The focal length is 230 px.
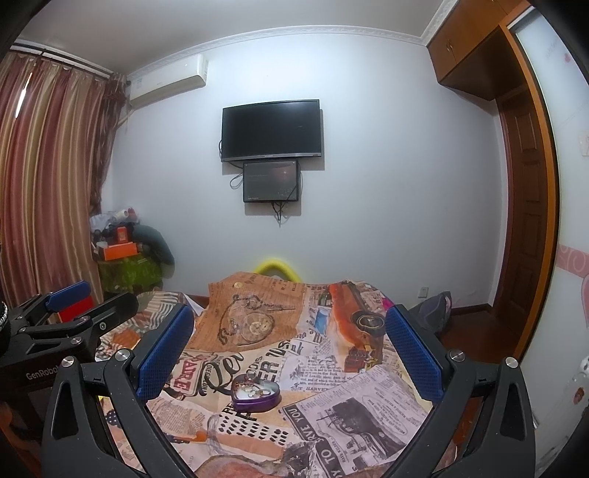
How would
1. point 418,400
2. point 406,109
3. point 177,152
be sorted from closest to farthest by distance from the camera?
point 418,400, point 406,109, point 177,152

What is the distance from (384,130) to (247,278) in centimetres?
140.8

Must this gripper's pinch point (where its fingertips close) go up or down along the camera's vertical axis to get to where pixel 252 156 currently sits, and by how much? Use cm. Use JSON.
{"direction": "up", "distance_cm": 65.4}

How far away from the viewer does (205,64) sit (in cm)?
144.5

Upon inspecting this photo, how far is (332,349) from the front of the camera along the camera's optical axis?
614 mm

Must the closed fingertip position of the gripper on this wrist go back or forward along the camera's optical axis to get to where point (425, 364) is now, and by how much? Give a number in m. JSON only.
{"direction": "back", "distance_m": 0.056}

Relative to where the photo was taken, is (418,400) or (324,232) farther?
(324,232)

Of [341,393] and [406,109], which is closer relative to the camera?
[341,393]

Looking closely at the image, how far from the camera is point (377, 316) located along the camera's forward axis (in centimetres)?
80.5

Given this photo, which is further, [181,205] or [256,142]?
[181,205]

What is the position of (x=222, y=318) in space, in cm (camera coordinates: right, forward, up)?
(-24.3, 80.8, -28.9)

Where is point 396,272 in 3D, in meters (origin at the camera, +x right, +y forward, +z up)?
(0.849, 1.614, -0.232)

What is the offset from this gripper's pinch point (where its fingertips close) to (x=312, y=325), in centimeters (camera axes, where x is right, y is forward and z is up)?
(8.7, 62.3, -25.3)

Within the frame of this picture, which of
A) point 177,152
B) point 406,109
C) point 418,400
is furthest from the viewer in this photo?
point 177,152

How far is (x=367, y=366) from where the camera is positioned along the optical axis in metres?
0.48

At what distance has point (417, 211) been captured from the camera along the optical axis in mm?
1503

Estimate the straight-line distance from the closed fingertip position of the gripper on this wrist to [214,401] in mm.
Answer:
415

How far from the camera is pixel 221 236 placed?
1.74m

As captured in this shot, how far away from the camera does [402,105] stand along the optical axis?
4.482 ft

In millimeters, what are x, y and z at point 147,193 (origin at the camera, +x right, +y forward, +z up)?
(-1270, 1754, 451)

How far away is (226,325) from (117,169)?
2.08 meters

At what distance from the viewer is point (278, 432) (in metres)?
0.29

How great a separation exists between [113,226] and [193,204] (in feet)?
2.29

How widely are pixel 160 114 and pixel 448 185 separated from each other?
257.3 centimetres

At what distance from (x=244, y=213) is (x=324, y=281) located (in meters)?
0.79

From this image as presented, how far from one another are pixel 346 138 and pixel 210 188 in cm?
110.4

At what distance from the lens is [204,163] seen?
1654mm
